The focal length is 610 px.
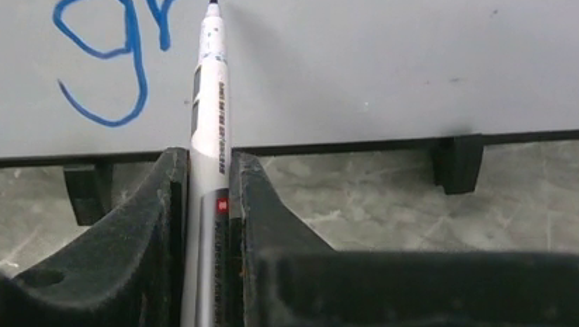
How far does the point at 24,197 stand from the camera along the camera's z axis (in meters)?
0.27

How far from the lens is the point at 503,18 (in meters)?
0.22

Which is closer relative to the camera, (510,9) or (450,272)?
(450,272)

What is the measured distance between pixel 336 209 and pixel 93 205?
4.24 inches

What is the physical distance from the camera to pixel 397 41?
22.6 cm

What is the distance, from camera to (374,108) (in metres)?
0.25

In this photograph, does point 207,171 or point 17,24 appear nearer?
point 207,171

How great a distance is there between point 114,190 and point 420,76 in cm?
14.0

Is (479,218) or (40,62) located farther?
(479,218)

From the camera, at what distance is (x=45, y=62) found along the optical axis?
21.6cm

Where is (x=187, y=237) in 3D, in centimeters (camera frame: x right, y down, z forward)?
(-2.1, 1.5, 12.5)

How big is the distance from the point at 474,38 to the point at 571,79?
0.05 m

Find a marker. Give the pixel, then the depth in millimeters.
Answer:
(207, 97), 156 millimeters

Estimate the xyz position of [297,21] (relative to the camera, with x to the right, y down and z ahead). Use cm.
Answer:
(0.3, -5.1, 21.5)

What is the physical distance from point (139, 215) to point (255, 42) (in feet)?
0.43

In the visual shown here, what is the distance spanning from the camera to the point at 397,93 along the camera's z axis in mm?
244

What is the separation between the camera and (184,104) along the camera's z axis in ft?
0.78

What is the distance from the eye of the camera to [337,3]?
0.21 meters
